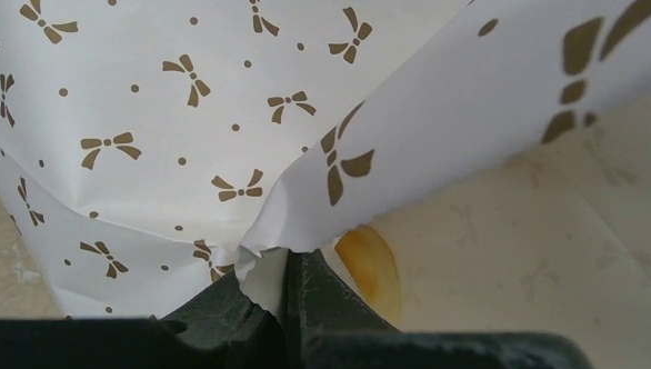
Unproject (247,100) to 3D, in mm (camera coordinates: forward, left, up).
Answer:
(181, 30, 32)

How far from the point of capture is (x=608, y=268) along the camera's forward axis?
0.915ft

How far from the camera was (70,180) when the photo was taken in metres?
0.167

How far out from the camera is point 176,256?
6.60 inches

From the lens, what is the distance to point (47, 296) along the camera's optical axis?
0.304m

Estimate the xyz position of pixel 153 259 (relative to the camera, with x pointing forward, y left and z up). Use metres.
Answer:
(0.169, 0.061, -0.026)

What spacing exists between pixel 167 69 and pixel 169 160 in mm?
34

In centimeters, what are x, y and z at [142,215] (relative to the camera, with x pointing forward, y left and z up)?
(16.9, 6.5, -1.1)

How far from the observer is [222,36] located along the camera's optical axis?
7.02 inches

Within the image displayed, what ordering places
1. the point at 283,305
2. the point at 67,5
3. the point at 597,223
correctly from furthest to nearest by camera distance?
1. the point at 597,223
2. the point at 67,5
3. the point at 283,305

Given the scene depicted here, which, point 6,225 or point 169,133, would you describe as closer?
point 169,133

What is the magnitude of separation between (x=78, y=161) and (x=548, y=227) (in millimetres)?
246

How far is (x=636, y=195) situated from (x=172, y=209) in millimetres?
244

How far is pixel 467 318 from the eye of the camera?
291 mm

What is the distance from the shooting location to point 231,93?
0.590 ft

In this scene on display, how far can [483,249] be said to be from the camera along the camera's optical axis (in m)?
0.289

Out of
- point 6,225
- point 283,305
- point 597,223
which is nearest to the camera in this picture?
point 283,305

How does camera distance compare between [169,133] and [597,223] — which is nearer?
[169,133]

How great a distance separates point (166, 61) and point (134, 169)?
0.042m

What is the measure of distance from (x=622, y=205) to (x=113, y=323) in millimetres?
296

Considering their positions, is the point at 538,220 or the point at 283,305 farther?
the point at 538,220

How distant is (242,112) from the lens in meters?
0.180

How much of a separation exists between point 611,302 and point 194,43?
0.876 ft
